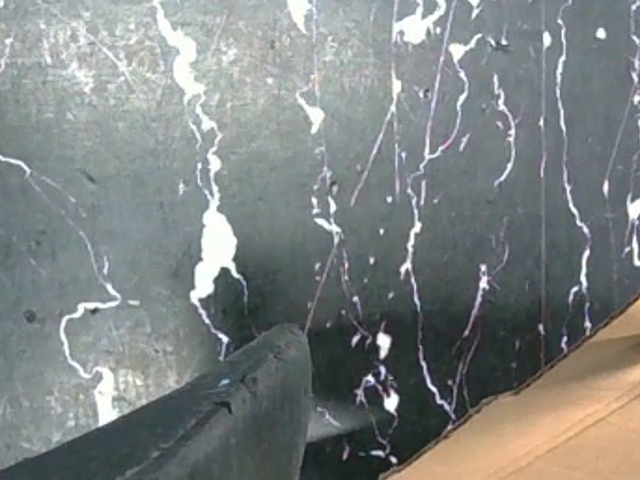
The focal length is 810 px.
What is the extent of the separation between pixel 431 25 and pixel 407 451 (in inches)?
6.02

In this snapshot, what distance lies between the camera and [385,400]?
0.290 m

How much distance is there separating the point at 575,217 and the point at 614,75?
0.059m

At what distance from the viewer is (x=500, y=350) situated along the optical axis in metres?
0.306

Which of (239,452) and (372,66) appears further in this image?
(372,66)

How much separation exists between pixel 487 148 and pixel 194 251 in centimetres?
11.0

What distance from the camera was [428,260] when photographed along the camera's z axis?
288mm

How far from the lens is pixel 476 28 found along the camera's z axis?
282 millimetres

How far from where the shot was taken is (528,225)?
0.303 m

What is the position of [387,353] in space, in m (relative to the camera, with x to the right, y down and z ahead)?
(0.024, 0.040, 0.288)

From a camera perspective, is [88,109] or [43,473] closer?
[43,473]

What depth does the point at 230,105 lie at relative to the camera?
255 millimetres

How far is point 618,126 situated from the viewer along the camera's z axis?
31.2 cm

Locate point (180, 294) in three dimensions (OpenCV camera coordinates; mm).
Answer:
(-41, 17, 259)

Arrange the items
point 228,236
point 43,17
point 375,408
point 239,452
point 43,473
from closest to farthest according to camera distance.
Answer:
point 43,473, point 239,452, point 43,17, point 228,236, point 375,408

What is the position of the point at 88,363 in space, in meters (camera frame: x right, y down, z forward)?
(-0.065, 0.036, 0.252)

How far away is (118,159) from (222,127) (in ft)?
0.103

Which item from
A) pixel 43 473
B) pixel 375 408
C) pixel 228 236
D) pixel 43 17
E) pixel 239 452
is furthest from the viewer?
pixel 375 408

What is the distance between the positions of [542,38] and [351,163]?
89mm

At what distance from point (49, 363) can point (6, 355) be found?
1.1 centimetres

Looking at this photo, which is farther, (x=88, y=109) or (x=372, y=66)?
(x=372, y=66)

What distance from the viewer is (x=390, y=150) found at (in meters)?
0.277

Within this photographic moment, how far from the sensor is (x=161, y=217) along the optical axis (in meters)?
0.253
